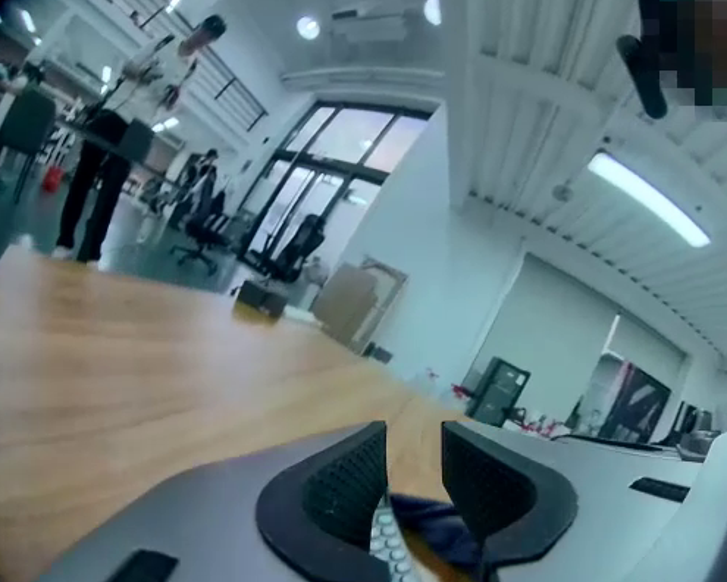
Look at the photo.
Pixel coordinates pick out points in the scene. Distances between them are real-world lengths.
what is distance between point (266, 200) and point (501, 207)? ~4.42 meters
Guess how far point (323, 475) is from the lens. ~0.06 meters
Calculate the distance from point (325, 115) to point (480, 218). ~4.46 meters
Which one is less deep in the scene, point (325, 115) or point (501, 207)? point (501, 207)
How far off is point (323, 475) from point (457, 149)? ~2.46 meters
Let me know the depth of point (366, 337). ~2.67 meters
